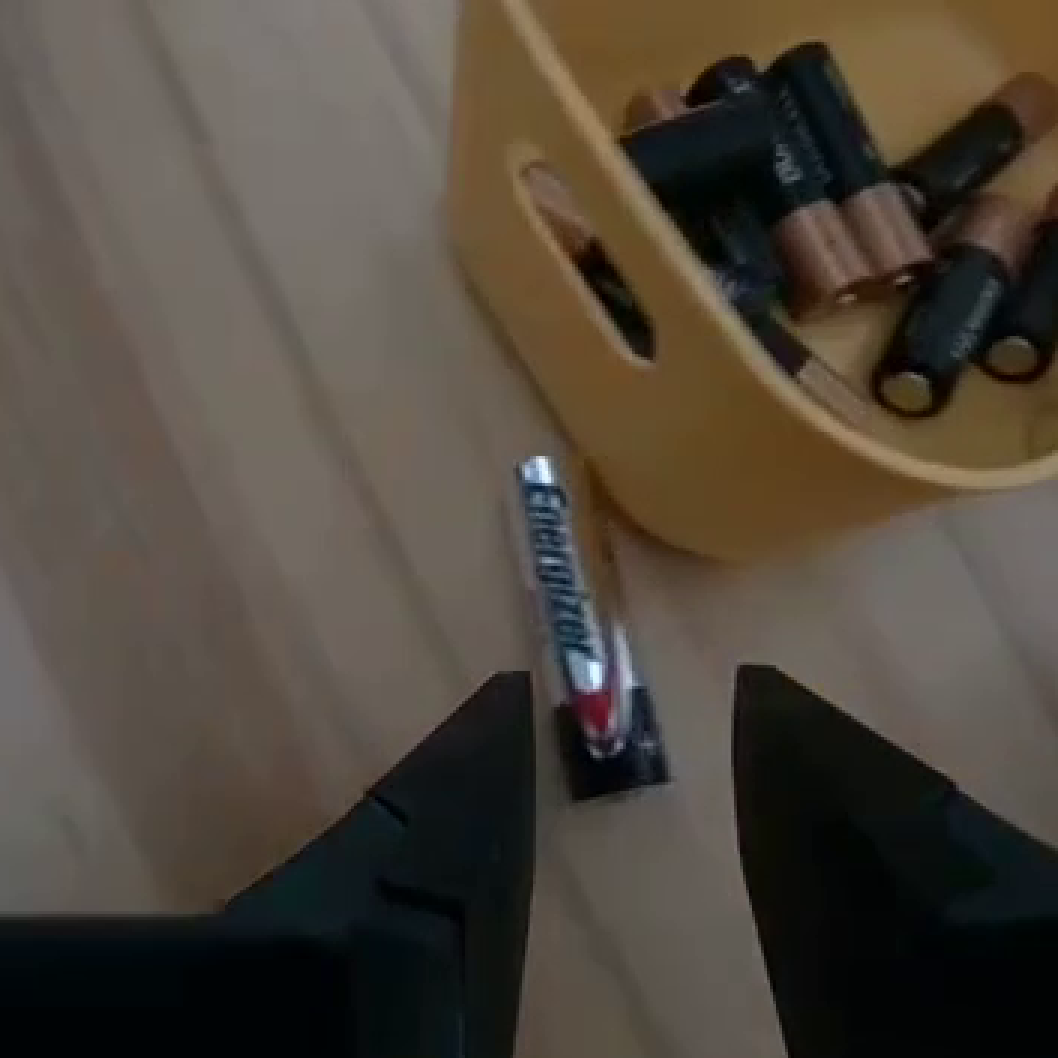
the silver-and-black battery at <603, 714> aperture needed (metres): 0.012
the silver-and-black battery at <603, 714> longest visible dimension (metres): 0.049
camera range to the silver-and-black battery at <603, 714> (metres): 0.132
